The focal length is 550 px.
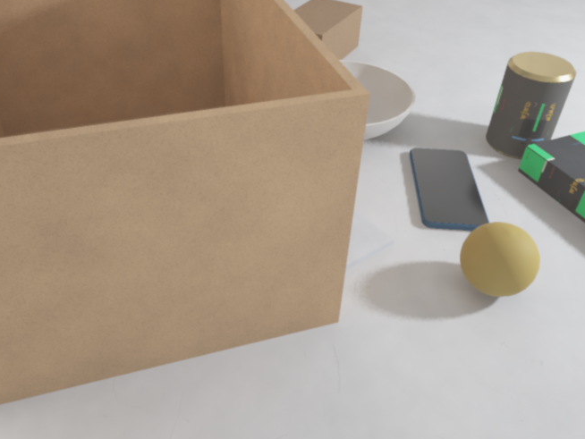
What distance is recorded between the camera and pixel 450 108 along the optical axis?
77.8cm

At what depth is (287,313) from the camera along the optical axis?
0.454m

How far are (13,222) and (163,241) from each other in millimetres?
90

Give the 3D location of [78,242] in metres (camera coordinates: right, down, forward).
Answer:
(-0.133, 0.015, 0.341)

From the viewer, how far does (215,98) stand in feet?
2.454

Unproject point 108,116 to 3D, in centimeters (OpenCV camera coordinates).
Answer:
(-24.0, -13.4, 71.4)

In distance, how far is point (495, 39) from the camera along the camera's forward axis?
3.174ft

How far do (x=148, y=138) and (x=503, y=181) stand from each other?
47.2 cm

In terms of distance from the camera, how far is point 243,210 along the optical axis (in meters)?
0.369

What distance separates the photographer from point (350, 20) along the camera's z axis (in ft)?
2.818

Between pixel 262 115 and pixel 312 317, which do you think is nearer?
pixel 262 115

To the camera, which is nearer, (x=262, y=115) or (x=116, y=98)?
(x=262, y=115)

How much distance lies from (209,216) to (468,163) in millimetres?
404

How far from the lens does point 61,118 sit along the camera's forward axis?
0.694 m

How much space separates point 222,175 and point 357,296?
0.216 meters

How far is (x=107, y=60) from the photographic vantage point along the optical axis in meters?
0.667
